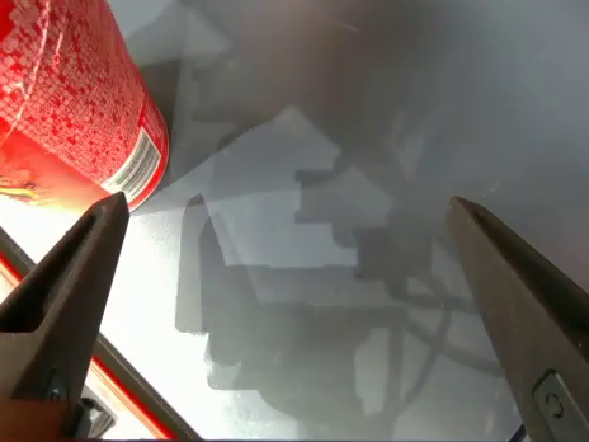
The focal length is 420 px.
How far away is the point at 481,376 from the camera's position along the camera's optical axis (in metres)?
0.200

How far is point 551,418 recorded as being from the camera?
81 mm

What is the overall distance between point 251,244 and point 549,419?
0.133 meters

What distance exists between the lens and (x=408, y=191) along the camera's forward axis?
211 mm

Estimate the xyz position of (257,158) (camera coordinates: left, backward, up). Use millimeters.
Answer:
(18, -201, 30)

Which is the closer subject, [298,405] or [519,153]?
[298,405]

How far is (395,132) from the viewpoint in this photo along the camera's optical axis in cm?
21.6

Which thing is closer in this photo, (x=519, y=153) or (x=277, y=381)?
(x=277, y=381)

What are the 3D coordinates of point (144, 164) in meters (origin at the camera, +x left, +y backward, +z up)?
(0.058, -0.156, 0.022)

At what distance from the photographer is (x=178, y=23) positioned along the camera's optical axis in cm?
20.7

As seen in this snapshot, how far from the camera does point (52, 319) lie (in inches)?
2.85

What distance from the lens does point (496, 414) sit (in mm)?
198

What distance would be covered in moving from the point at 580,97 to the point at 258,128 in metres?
0.176

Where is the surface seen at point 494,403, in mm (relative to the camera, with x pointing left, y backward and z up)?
(-91, -199, -83)

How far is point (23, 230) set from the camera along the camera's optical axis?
0.177 metres

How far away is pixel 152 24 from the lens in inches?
8.06

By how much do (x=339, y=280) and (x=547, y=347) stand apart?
0.389ft

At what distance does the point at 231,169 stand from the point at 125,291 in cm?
7.4

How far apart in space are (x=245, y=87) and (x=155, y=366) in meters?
0.139

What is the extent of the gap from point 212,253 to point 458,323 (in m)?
0.120
